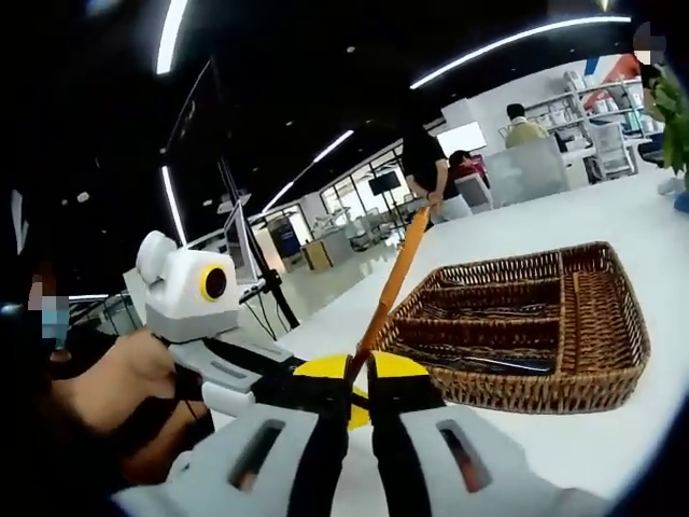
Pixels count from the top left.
1. Give me the range from the camera to the spot at pixel x=476, y=142.
93.9 inches.
2. Let me know whether the spot at pixel x=478, y=306 is farther from the camera than 20 inches. Return a boolean.
False
3. Who's farther from the camera here, the spot at pixel x=540, y=153 or the spot at pixel x=464, y=72?
The spot at pixel x=464, y=72.
4. Looking at this photo, what's the depth of the spot at pixel x=492, y=116?
133.4 inches.
5. Is the spot at pixel x=528, y=222 at less than 13 inches from the camera? Return a boolean.
False
